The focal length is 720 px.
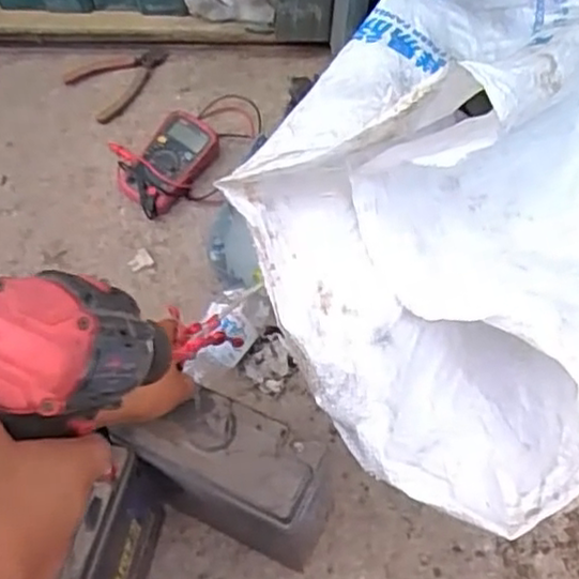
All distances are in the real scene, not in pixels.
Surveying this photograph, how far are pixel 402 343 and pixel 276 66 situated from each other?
671 mm

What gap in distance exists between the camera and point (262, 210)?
47.7cm

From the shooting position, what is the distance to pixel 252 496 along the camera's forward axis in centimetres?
56.3

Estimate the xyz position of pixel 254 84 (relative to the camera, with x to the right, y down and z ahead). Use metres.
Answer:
(-0.049, -0.288, 1.008)

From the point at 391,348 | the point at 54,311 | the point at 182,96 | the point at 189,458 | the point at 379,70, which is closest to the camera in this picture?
the point at 54,311

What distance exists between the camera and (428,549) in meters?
0.693

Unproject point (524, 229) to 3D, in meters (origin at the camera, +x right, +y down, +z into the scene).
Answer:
(0.182, -0.046, 0.544)

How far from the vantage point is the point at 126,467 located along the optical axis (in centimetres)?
59.3

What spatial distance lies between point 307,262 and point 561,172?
0.765 feet

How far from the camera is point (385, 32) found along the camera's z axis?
1.737 feet

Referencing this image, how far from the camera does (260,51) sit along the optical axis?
1.047 meters

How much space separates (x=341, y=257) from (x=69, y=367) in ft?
0.723

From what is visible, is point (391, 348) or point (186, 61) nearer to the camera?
point (391, 348)

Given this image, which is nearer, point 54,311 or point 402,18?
point 54,311

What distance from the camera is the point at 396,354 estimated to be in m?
0.454

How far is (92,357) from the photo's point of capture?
1.005ft

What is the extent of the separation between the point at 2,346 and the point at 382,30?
0.366 metres

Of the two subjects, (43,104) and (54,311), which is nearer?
(54,311)

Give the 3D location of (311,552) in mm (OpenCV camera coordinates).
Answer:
(22, 255, 692)

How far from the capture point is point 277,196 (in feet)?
1.578

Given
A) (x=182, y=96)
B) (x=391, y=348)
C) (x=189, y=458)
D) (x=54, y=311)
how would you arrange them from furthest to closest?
(x=182, y=96) → (x=189, y=458) → (x=391, y=348) → (x=54, y=311)

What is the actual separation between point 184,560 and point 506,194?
0.461 metres

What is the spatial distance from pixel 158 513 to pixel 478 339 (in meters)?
0.370
